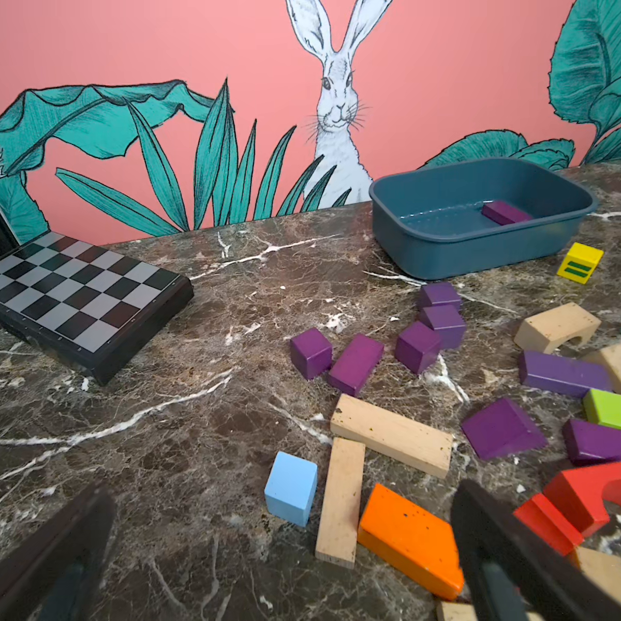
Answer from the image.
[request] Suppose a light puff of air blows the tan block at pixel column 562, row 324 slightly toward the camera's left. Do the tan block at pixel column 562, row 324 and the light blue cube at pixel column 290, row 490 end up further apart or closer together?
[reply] Closer together
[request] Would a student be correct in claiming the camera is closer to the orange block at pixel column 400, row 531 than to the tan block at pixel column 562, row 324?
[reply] Yes
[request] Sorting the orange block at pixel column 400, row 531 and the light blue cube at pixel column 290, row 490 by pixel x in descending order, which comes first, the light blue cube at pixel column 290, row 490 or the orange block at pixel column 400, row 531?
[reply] The orange block
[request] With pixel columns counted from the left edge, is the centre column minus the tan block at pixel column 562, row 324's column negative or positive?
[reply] Negative
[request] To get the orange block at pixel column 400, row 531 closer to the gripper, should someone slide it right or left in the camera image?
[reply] Left
